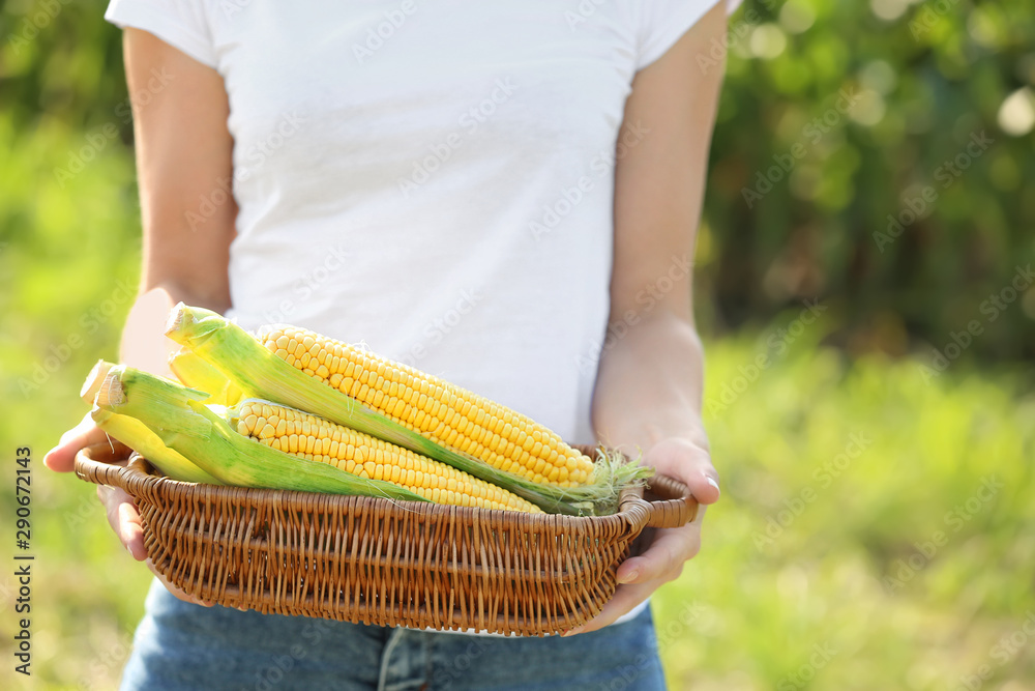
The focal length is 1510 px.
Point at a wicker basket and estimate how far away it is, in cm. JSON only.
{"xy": [386, 552], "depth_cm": 90.0}
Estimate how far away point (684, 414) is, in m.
1.053
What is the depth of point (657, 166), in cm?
108.7
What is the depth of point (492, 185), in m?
1.034
